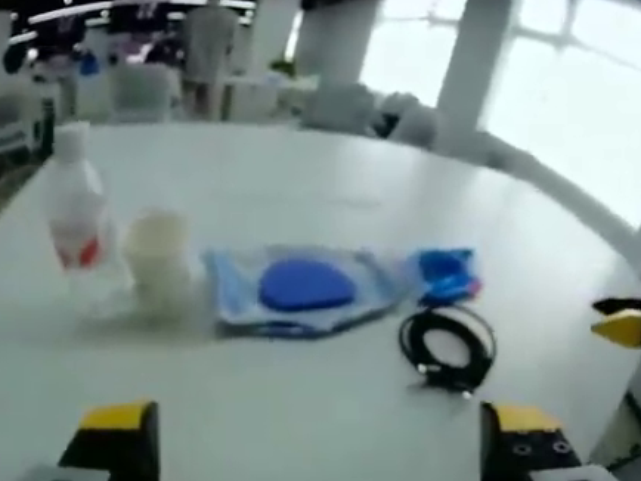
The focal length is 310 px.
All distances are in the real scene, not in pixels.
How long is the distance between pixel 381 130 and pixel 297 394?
2.55 meters

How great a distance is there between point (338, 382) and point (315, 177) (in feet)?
1.64

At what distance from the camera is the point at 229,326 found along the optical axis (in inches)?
10.91

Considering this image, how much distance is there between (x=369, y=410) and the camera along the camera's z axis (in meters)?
0.23

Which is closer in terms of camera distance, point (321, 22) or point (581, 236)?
point (581, 236)

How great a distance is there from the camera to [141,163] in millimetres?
572

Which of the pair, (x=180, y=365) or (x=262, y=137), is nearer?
(x=180, y=365)

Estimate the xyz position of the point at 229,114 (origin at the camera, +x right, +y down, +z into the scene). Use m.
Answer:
(-0.846, -1.218, 2.737)

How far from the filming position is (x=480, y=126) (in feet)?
8.07

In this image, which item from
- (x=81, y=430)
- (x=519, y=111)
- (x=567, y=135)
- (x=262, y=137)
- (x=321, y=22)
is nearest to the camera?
(x=81, y=430)

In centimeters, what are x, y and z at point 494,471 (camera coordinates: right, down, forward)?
(5.0, 6.3, 6.0)

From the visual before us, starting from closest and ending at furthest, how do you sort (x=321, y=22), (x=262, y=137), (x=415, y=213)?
(x=415, y=213), (x=262, y=137), (x=321, y=22)

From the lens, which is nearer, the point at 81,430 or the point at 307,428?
the point at 81,430

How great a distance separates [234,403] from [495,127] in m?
2.90

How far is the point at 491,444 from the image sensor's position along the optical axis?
71 mm

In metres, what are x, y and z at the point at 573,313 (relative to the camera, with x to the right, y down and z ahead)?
(0.503, 0.125, 0.459)

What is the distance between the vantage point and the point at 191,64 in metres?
2.08

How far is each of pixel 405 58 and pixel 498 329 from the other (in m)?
3.88

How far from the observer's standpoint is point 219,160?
656 millimetres

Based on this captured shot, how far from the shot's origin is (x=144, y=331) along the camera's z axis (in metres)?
0.24

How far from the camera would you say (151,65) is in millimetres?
1719

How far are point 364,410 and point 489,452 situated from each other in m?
0.18

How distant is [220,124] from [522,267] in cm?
96.1
